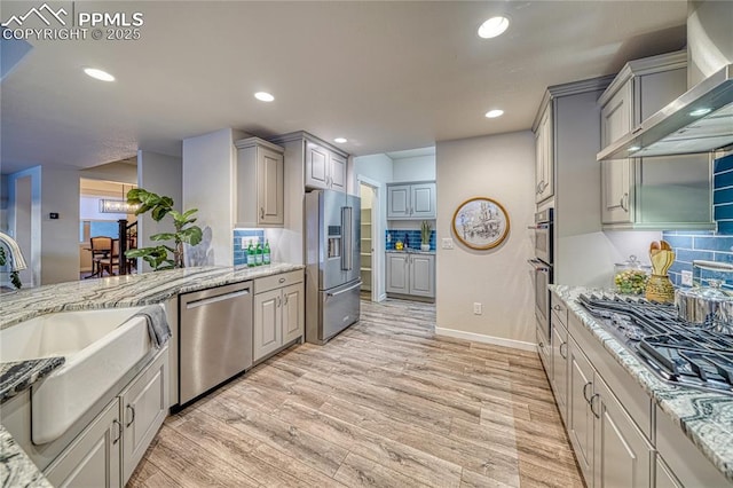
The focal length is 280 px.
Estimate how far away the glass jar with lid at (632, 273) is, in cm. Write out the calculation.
Opposite edges: (631, 255), (631, 295)
True span ≈ 26.7 cm
Span in pixels = 295 - 255 = 40 px
Distance = focal length · true span / span in pixels = 280 · 26.7 / 40 = 186.9 cm
